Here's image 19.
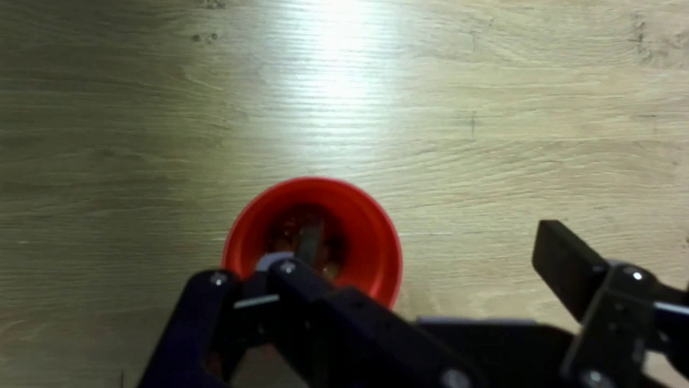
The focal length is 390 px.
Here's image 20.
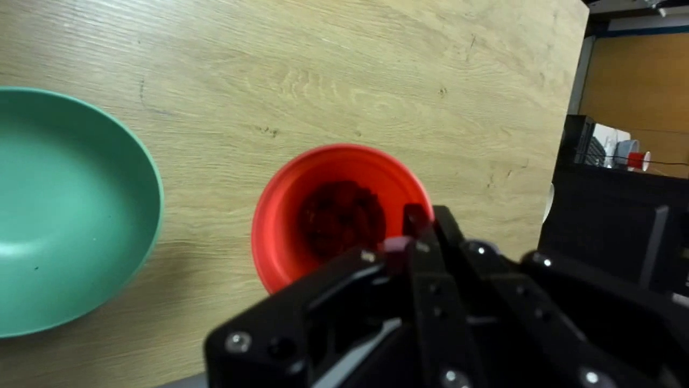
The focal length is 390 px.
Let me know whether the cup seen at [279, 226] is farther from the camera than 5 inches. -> Yes.
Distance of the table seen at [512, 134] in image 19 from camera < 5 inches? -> No.
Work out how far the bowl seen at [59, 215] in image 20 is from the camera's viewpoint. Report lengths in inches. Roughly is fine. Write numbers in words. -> Eleven inches.
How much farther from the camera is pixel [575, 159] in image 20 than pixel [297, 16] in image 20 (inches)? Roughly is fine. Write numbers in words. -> Thirty-seven inches.
